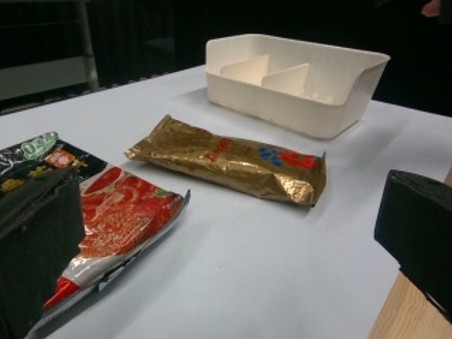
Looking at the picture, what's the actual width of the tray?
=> 0.234 m
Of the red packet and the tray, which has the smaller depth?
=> the red packet
